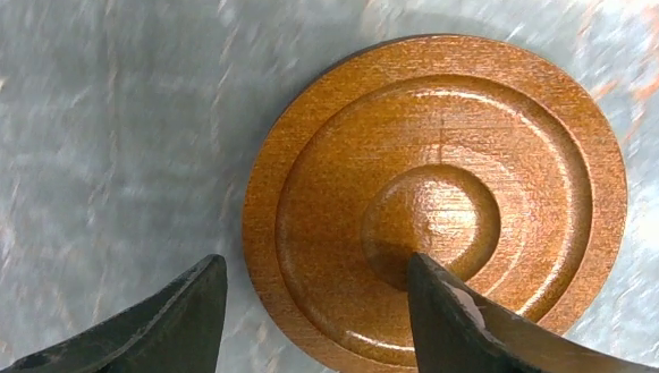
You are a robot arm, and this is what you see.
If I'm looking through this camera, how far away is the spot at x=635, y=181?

6 in

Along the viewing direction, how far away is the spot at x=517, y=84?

5 in

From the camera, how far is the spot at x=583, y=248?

6 in

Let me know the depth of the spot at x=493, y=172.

6 in

